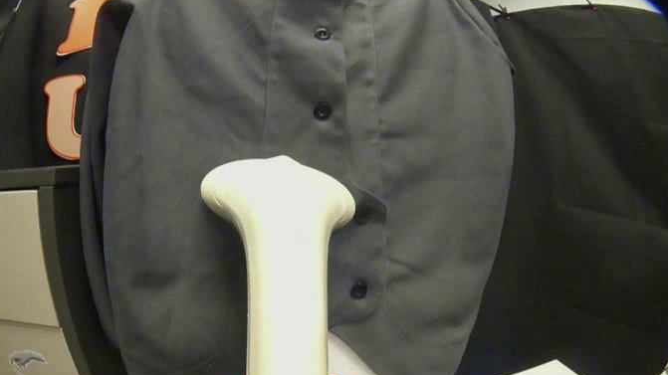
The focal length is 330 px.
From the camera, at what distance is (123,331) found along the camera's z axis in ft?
0.682

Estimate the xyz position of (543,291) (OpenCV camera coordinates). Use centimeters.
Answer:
(81.5, 39.2, 99.5)

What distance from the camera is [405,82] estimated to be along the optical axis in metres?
0.312

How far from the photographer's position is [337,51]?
0.289 metres

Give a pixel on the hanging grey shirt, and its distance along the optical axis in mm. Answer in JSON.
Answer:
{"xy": [229, 127], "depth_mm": 257}

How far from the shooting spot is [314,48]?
11.09 inches

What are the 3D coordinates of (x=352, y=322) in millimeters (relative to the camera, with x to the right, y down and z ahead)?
(20, 139, 272)

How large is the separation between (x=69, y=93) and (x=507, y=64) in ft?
3.218

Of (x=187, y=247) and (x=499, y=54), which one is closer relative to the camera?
(x=187, y=247)

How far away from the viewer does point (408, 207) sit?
30.2 cm

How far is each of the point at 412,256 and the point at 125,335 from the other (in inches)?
10.92

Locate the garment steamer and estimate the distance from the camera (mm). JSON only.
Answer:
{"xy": [285, 345], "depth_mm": 112}

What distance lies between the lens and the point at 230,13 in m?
0.266

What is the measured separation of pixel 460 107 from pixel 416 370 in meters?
0.322

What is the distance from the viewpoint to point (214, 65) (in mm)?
255

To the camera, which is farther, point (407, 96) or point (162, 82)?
point (407, 96)

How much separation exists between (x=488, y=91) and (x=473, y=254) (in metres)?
0.207

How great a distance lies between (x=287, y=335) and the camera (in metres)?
0.116
